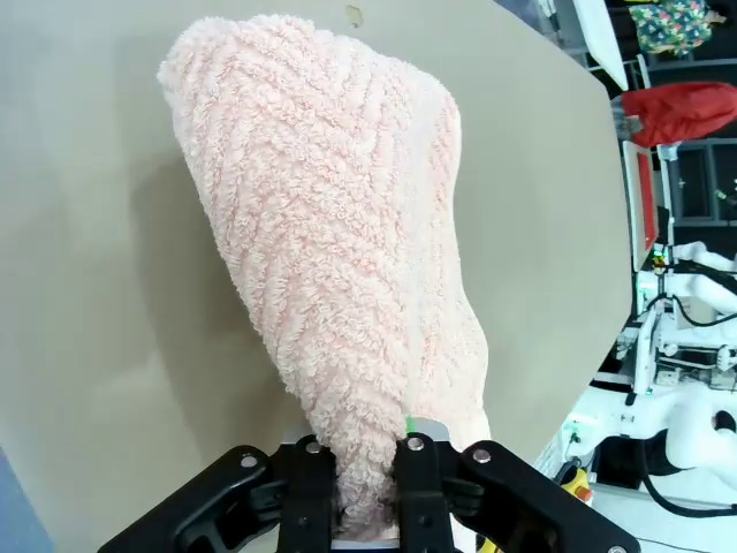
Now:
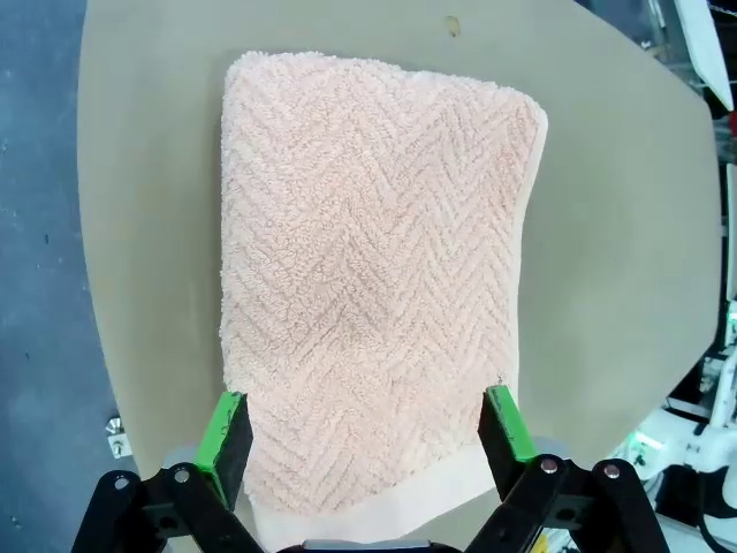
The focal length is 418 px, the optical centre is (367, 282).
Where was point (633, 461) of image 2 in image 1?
[567, 440]
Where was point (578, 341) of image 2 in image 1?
[507, 336]
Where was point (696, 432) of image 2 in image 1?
[627, 402]
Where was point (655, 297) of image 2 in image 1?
[573, 280]
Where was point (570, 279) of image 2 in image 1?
[492, 274]
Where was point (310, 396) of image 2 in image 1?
hidden
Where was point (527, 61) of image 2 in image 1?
[433, 51]
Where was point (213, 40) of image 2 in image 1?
[92, 40]
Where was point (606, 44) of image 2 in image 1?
[508, 31]
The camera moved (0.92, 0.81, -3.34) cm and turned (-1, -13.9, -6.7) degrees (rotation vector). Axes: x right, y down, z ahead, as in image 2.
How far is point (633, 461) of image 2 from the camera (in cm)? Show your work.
Same point in image 1: (567, 440)
Lens distortion: too large to triangulate
Depth by eye ~ 81.4 cm
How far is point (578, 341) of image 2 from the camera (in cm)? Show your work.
Same point in image 1: (507, 336)
Lens distortion: too large to triangulate
Depth by eye ~ 40.6 cm
